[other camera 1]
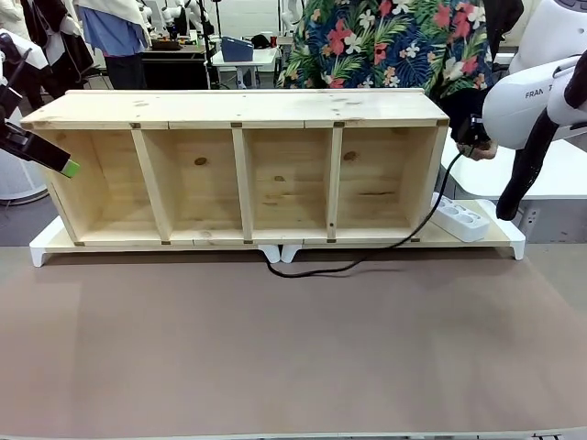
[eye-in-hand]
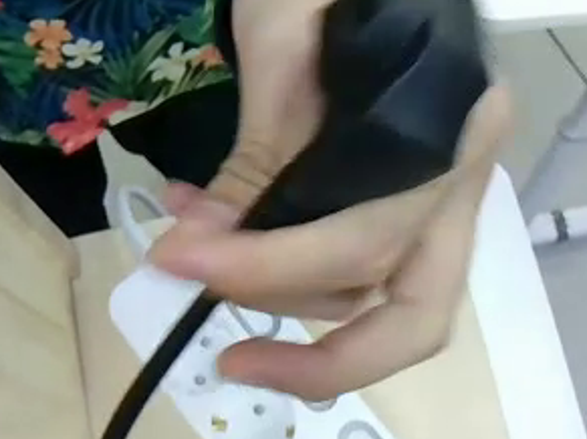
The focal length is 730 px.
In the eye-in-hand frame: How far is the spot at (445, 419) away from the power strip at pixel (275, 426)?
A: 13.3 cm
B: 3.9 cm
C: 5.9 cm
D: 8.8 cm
D: 8.8 cm
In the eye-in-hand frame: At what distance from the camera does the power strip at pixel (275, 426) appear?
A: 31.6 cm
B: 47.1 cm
A: 31.6 cm
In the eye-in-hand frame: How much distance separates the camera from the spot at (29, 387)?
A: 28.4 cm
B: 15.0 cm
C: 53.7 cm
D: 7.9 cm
A: 28.4 cm
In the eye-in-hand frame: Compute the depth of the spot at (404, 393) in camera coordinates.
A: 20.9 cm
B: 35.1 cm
B: 35.1 cm
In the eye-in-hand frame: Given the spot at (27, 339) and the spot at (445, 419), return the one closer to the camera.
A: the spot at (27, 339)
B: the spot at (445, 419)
A: the spot at (27, 339)
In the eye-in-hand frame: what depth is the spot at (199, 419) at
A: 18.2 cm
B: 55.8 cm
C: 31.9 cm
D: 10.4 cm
C: 31.9 cm
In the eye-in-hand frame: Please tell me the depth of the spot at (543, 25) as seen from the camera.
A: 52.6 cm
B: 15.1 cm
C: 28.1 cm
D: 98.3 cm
A: 52.6 cm
